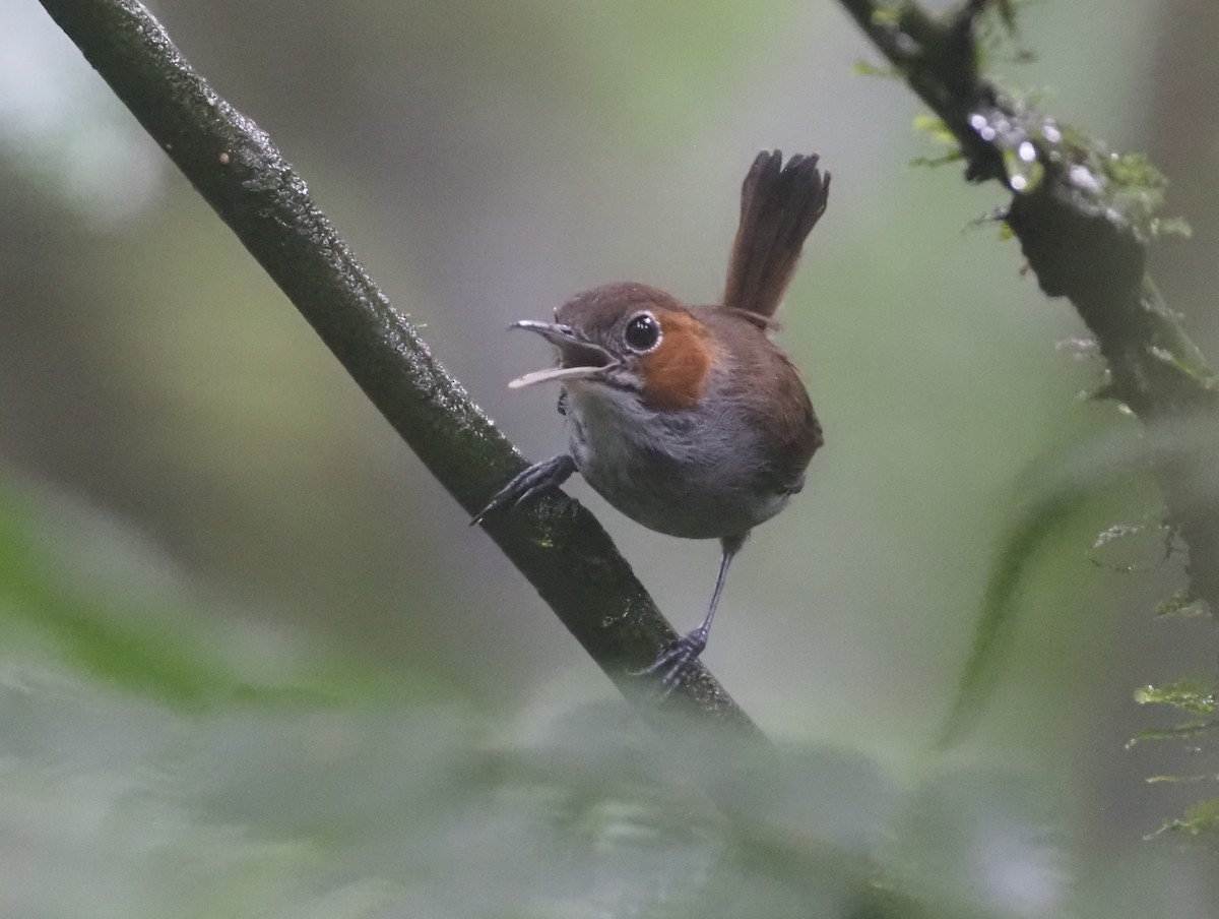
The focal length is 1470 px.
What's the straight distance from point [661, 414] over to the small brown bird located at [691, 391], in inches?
0.3 inches
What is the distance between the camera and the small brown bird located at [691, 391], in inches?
10.3 inches
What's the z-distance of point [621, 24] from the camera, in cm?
37.4 centimetres
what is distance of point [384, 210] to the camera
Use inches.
15.1 inches
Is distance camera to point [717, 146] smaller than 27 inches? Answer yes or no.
yes
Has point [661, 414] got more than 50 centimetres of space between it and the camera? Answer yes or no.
no
